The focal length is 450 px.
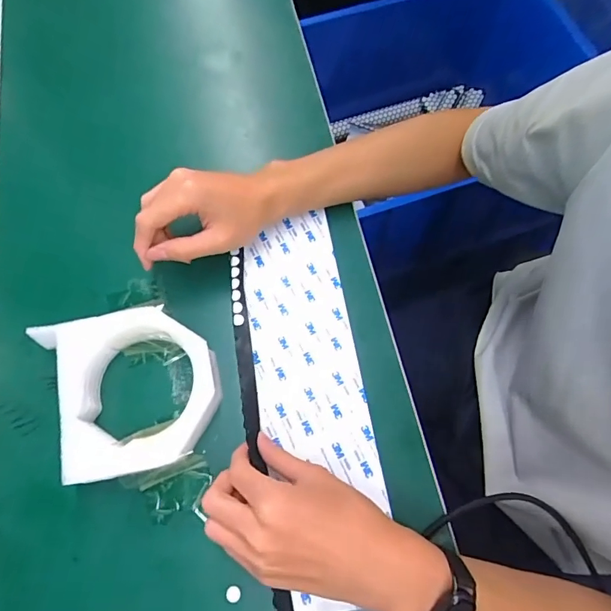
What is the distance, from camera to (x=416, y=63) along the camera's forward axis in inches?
35.82

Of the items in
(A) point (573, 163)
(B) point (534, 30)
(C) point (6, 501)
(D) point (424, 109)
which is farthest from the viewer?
(D) point (424, 109)

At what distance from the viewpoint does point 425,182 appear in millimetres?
461

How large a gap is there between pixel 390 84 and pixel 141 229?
0.786 metres

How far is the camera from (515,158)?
36.3cm

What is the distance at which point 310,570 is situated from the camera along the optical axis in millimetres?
281

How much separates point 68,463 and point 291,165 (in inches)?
12.04

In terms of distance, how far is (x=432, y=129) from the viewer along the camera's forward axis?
43.5 centimetres

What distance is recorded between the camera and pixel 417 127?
435 millimetres

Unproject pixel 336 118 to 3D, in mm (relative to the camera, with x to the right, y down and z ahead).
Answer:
(69, -419, 1017)

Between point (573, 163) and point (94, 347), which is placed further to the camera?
point (94, 347)

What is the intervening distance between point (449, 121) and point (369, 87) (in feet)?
1.927

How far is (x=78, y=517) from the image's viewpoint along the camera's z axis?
0.352 meters

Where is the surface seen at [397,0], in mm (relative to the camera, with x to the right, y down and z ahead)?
(157, -522, 779)

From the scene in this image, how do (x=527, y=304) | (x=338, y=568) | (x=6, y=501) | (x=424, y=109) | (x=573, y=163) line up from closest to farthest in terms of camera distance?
(x=338, y=568) < (x=573, y=163) < (x=6, y=501) < (x=527, y=304) < (x=424, y=109)

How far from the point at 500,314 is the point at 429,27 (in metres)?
0.612

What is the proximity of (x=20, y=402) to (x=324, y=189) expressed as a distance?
1.079 ft

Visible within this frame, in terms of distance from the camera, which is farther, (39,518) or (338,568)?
(39,518)

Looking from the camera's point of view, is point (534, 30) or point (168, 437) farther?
point (534, 30)

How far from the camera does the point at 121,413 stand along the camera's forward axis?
382 millimetres

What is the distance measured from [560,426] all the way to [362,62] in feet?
2.520

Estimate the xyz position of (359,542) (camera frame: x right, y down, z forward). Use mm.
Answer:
(33, 146, 280)

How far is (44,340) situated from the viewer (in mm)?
379
